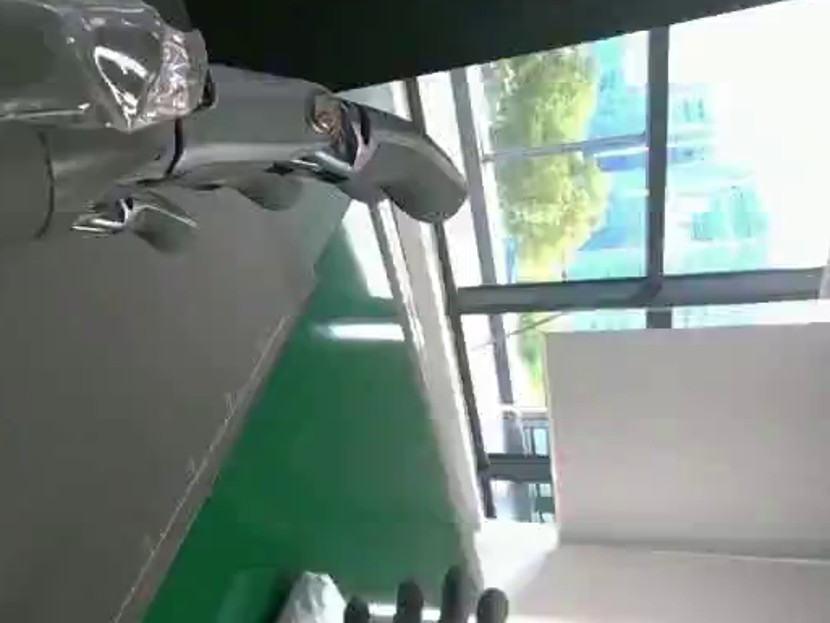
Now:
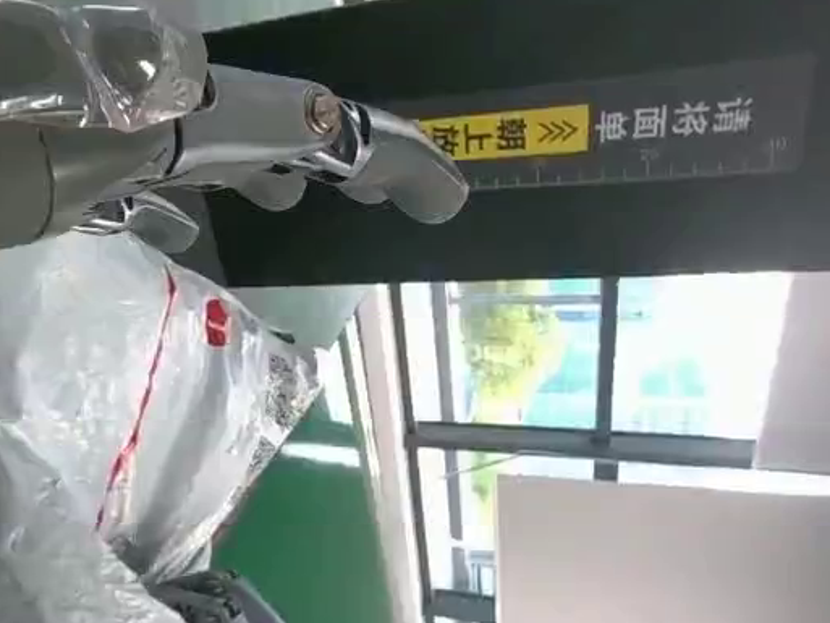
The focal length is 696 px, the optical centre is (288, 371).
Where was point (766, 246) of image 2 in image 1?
out of view
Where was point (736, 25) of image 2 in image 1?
out of view
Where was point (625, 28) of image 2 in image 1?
out of view
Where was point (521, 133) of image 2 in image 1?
out of view
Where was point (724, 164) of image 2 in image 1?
out of view
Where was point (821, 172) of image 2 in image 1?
out of view
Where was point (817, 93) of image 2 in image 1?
out of view
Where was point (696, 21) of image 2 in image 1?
out of view
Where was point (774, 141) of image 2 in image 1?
out of view
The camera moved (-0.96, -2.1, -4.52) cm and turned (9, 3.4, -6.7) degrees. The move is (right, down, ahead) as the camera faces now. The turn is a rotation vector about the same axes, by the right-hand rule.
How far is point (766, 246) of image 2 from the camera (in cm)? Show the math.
In image 1: out of view, so can't triangulate
Depth by eye ≈ 33.3 cm
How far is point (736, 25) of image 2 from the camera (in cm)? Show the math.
In image 1: out of view, so can't triangulate
Depth by eye ≈ 29.9 cm
